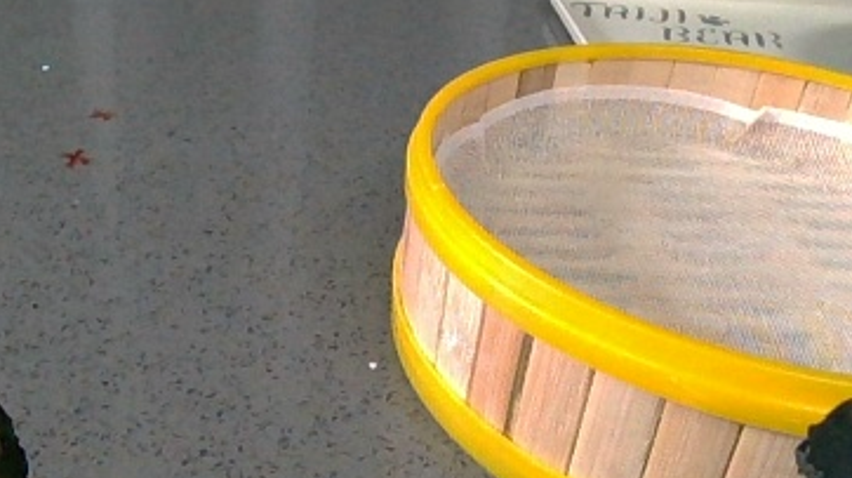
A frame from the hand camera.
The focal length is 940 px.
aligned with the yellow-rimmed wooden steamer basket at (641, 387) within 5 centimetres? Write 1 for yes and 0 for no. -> 0
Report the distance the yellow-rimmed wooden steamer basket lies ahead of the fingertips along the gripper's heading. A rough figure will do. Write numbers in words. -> Ten centimetres.
